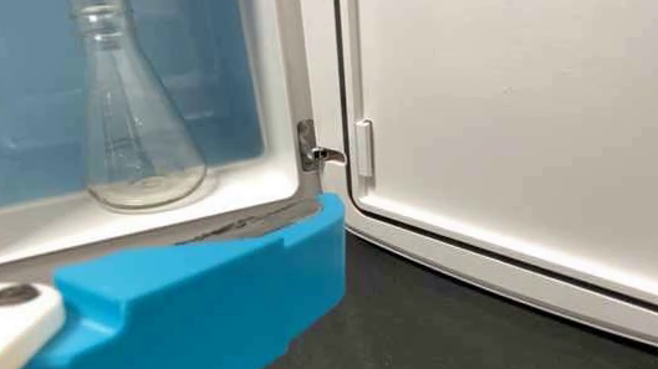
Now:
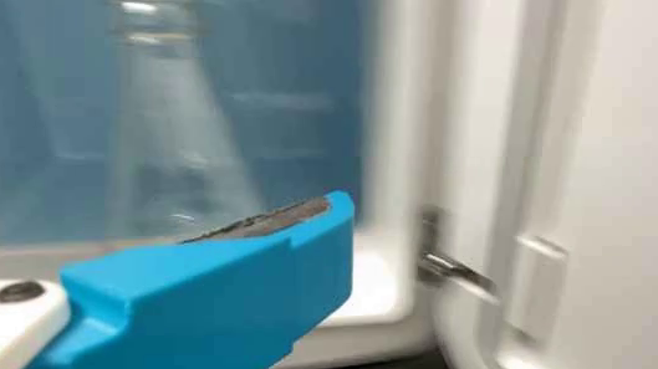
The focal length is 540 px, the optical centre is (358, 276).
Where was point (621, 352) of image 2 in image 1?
[410, 170]
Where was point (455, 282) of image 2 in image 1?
[324, 162]
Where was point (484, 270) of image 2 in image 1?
[337, 147]
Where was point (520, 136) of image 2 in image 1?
[339, 62]
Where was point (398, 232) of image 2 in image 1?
[288, 140]
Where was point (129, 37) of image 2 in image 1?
[89, 37]
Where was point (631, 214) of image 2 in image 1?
[396, 93]
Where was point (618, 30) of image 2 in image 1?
out of view
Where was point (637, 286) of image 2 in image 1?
[408, 131]
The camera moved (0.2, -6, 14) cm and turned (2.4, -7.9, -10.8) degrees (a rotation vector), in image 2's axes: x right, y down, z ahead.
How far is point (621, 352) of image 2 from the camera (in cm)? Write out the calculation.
Same point in image 1: (410, 170)
Lens distortion: small
With the camera's turn undone = (410, 170) rotated by (-2.4, 7.9, 10.8) degrees = (503, 210)
Disparity in y = 210 - 352 = -142 px
Pixels from centre = 210 - 276 = -66 px
Depth = (focal length * move down - pixels from centre * move ahead) / disparity = (540 * (-6) - (-66) * 14) / (-142) = (-3240 - (-924)) / (-142) = -2316 / (-142) = 16.3 cm
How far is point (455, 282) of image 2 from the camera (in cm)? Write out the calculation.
Same point in image 1: (324, 162)
Lens distortion: small
With the camera's turn undone = (324, 162) rotated by (-2.4, 7.9, 10.8) degrees = (418, 188)
Disparity in y = 188 - 282 = -94 px
Pixels from centre = 188 - 276 = -88 px
Depth = (focal length * move down - pixels from centre * move ahead) / disparity = (540 * (-6) - (-88) * 14) / (-94) = (-3240 - (-1232)) / (-94) = -2008 / (-94) = 21.4 cm
